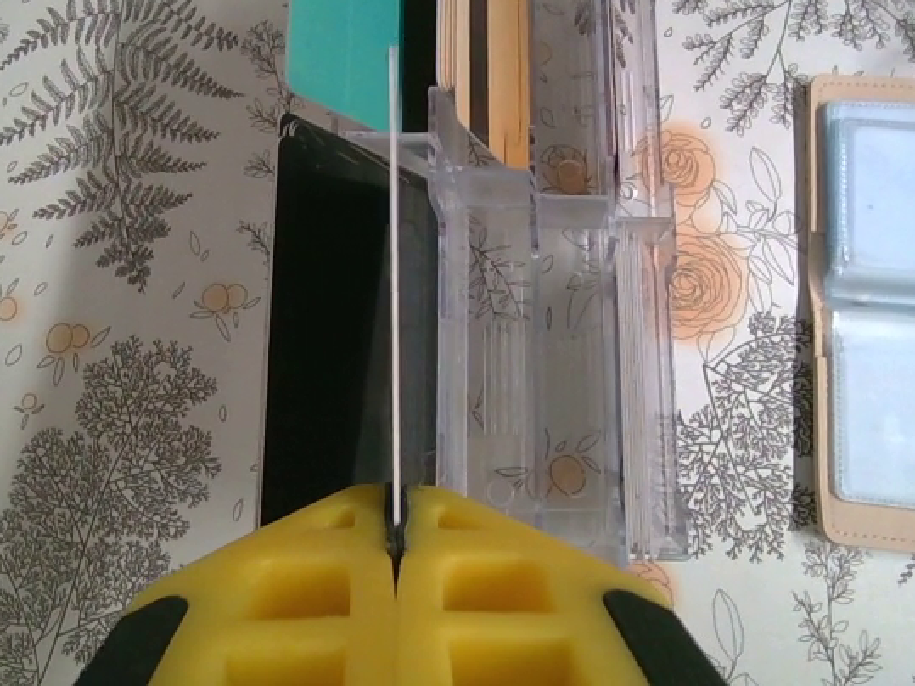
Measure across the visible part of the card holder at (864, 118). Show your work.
Physical size ≈ 15.7 cm
Opposite edges: (864, 78), (864, 545)
Apparent size = 545 − 78 = 467 px
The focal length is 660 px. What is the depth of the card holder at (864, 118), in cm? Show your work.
Distance from the camera = focal length × physical size / apparent size = 660 × 15.7 / 467 = 22.2 cm
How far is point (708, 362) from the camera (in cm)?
22.3
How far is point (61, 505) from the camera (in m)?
0.230
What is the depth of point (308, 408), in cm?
11.7
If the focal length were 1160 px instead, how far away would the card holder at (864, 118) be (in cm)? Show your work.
Distance from the camera = focal length × physical size / apparent size = 1160 × 15.7 / 467 = 39.0 cm
